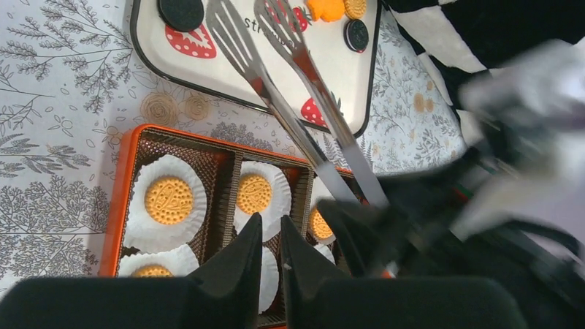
Which way should the camera turn, left or right, for the strawberry-print tray seen at <181, 55> to leave the frame before whatever is at the centre of the current view does?
(A) right
(B) left
A
To centre the strawberry-print tray seen at <181, 55> in the frame, would a right or left pan of the camera help?
(A) right
(B) left
B
If the gripper was sweeping leftward in the camera view to line up with the white fluted paper cup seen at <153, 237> and stopped now, which describes its error, stopped short or overshot?
(A) overshot
(B) stopped short
B
